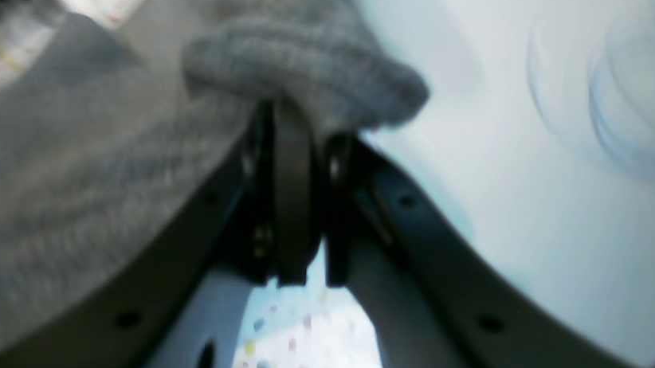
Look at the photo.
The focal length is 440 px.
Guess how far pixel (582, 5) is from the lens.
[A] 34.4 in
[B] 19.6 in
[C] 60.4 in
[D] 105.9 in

B

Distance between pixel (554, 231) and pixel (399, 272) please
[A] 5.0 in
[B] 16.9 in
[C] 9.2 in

B

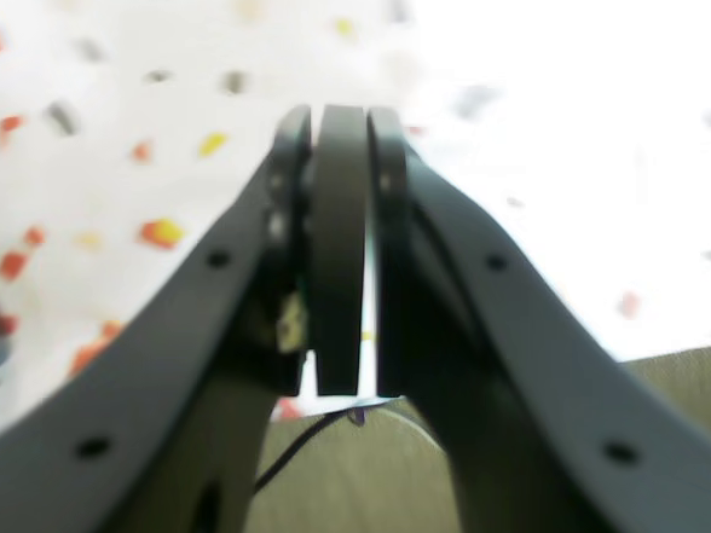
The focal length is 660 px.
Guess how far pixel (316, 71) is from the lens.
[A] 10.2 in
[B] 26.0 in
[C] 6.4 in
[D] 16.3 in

C

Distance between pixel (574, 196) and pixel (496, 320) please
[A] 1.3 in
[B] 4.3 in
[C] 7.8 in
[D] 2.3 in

B

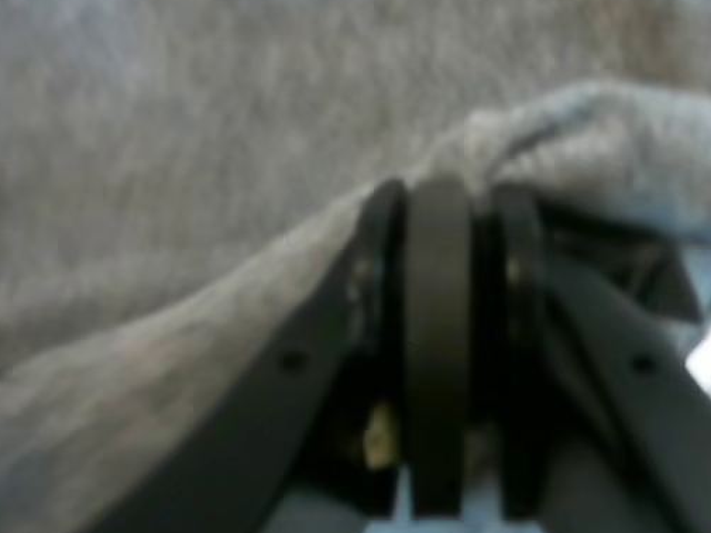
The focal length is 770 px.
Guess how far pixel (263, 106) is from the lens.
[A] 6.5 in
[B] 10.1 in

A

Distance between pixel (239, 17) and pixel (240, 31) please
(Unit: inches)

0.1 in

